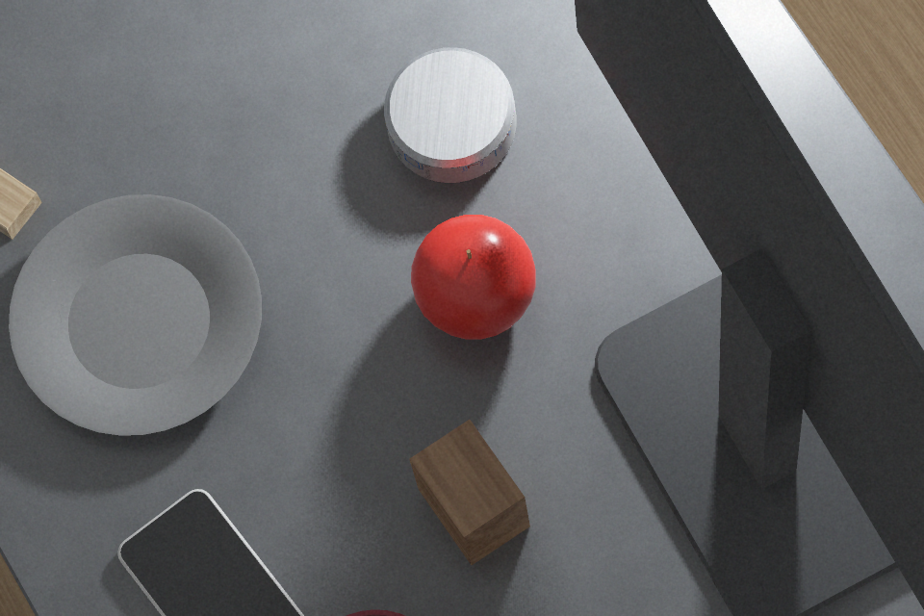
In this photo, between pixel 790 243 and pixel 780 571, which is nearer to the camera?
pixel 790 243

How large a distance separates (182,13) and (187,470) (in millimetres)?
320

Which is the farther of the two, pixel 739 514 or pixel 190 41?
pixel 190 41

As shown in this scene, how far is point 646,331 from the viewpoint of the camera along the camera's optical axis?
201.8cm

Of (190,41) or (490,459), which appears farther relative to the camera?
(190,41)

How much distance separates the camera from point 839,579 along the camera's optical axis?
1955mm

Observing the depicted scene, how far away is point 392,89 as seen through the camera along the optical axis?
205.9cm

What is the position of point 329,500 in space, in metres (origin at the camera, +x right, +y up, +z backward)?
(-0.084, -0.122, -2.005)

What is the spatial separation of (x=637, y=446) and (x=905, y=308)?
0.640ft

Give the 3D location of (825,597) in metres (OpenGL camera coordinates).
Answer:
(0.224, -0.178, -1.952)

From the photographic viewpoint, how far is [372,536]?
6.547 feet

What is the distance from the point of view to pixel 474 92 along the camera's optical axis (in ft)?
6.737

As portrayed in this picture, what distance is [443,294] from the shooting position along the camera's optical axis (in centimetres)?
197.7

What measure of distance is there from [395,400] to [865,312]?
0.506m

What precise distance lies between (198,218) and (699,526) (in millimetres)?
383

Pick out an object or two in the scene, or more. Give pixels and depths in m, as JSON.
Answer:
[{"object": "block", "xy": [470, 492], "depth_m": 1.930}, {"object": "plate", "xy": [135, 315], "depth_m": 2.052}]

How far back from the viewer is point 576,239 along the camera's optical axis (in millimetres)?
2052

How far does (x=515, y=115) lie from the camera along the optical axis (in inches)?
81.33
